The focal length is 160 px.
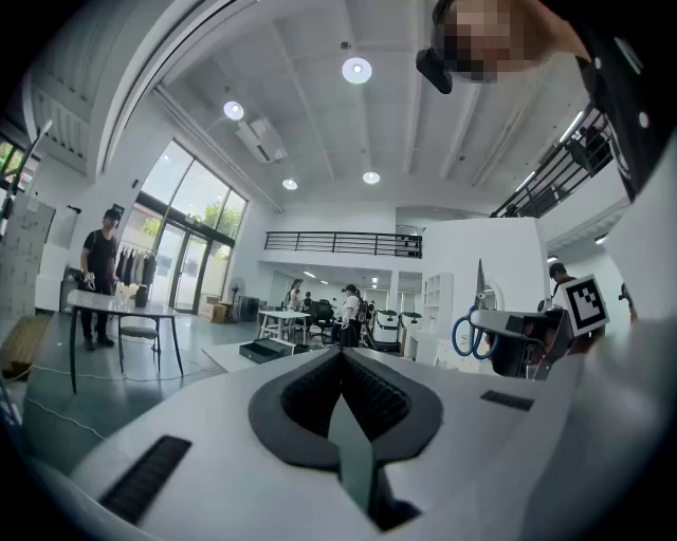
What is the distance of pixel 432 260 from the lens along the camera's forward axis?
3997 mm

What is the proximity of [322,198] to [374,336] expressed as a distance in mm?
5587

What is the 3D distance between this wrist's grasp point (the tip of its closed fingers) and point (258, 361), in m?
0.979

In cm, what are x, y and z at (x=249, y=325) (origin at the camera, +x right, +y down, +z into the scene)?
(-283.5, 178.1, 445.2)

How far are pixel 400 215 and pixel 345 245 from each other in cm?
327.5

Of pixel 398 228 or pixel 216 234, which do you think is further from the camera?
pixel 398 228

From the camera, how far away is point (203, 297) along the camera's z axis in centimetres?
406.3

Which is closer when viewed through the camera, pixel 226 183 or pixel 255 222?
pixel 226 183

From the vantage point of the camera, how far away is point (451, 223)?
296.6 centimetres

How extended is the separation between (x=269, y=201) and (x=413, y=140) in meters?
5.883

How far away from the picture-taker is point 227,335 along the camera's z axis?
3150 millimetres

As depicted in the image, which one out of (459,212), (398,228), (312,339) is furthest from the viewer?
(398,228)

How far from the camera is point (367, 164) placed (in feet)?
16.643

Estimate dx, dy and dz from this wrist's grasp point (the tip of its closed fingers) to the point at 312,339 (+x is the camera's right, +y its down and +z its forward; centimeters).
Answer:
(-77.4, 194.0, 413.7)

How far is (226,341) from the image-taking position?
276.6 centimetres

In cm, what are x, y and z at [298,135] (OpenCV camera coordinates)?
(-131.6, -431.0, 416.5)

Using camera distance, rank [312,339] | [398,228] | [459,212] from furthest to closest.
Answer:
1. [398,228]
2. [459,212]
3. [312,339]

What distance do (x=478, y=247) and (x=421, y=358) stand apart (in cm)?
218.2

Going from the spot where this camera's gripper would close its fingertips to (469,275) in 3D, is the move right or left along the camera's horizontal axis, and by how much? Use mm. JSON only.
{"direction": "right", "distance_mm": 2168}

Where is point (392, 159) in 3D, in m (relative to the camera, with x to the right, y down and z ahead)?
(1.981, -4.122, 5.092)

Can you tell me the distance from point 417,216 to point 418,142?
3.360 meters

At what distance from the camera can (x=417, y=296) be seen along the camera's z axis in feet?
31.857

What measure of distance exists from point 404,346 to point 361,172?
605.2 cm

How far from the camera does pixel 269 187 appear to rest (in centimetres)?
599.9

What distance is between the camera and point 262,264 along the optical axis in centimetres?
657.7

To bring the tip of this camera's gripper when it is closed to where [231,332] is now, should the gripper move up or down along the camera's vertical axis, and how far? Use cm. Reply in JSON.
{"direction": "down", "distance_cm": 155.1}
